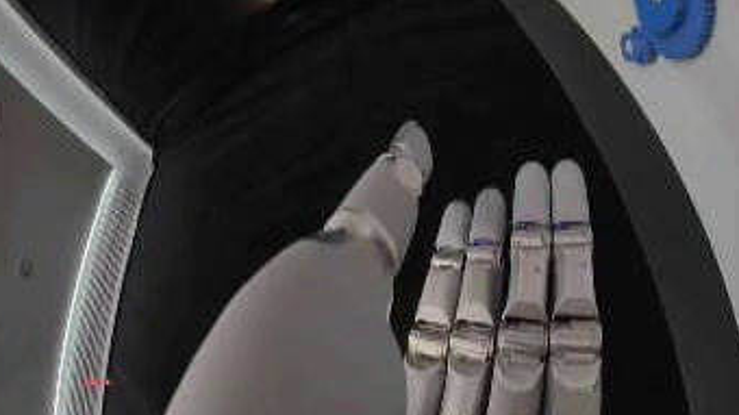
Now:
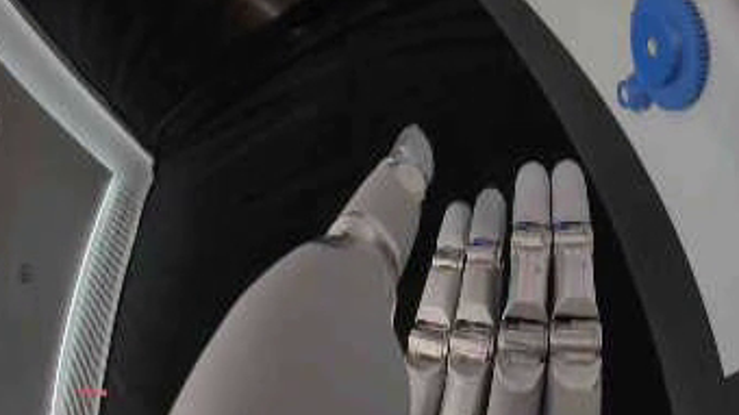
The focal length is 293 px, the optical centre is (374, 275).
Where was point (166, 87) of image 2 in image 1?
[164, 79]
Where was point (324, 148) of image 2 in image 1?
[323, 133]
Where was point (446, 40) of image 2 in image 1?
[446, 20]
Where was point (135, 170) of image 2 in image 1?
[135, 162]
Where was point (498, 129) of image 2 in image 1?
[500, 108]
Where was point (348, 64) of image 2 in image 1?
[347, 47]
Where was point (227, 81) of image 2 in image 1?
[225, 70]
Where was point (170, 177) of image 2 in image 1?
[170, 167]
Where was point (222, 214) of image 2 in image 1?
[222, 202]
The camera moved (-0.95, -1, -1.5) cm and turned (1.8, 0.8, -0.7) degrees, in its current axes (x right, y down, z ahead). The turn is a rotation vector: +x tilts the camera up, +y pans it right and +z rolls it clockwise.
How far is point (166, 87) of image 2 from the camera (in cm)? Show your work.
Same point in image 1: (164, 79)
Lens distortion: too large to triangulate
Depth: about 123.0 cm
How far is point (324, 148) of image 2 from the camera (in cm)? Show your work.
Same point in image 1: (323, 133)
Lens distortion: too large to triangulate
Depth: about 100.0 cm
